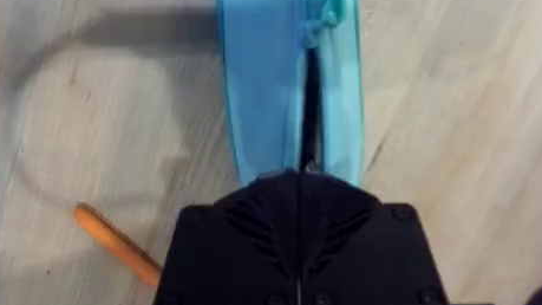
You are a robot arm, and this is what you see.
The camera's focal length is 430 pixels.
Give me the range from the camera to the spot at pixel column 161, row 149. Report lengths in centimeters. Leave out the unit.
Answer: 30
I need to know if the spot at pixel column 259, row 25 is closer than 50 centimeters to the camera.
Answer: Yes.
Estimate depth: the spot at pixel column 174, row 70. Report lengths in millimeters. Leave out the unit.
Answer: 282
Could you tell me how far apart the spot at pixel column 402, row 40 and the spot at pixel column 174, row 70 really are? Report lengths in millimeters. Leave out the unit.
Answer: 155
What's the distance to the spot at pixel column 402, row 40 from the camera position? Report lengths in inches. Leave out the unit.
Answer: 12
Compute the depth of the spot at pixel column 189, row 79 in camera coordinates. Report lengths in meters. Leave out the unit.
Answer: 0.28
